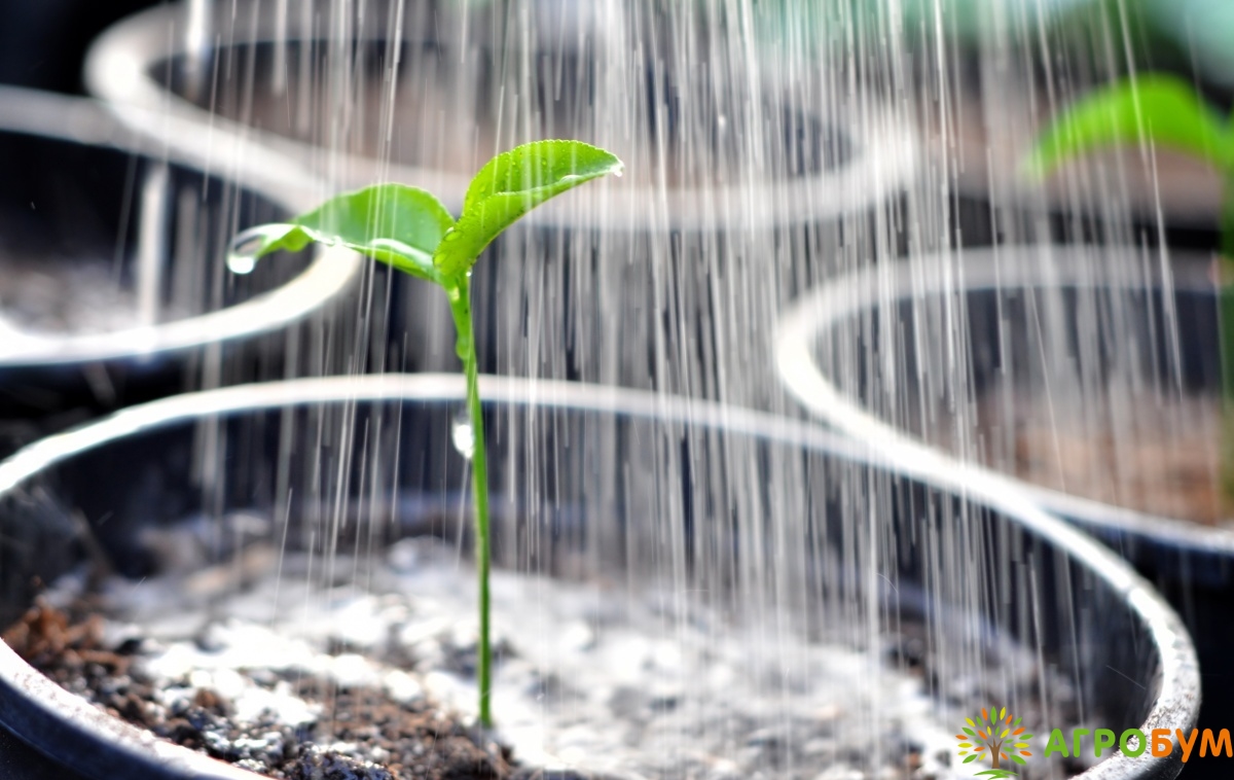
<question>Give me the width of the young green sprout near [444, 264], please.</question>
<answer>Somewhere near 4.4 cm.</answer>
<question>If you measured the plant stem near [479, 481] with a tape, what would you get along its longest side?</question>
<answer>Around 5.1 cm long.</answer>
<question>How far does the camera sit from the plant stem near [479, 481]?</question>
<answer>I'd say 21.4 cm.</answer>
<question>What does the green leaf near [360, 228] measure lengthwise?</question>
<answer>Around 2.5 cm, longest side.</answer>
